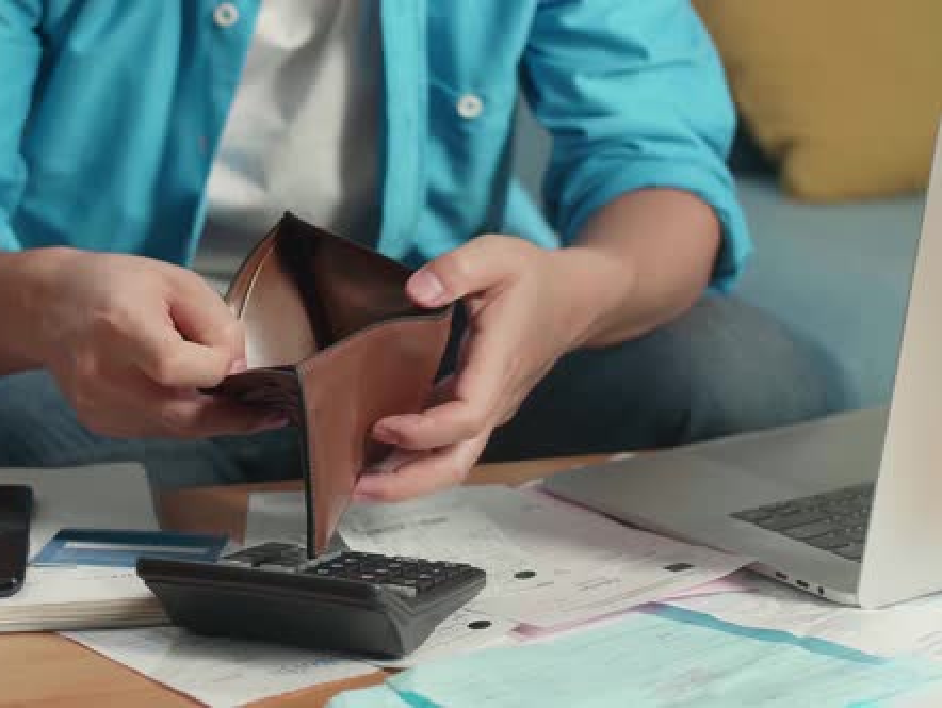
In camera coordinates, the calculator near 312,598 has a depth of 107 centimetres.
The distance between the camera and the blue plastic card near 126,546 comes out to 120 centimetres.
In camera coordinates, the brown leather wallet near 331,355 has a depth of 110 centimetres.
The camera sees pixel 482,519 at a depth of 127 centimetres.
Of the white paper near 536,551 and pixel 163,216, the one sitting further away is pixel 163,216.
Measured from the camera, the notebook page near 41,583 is 116 centimetres away.
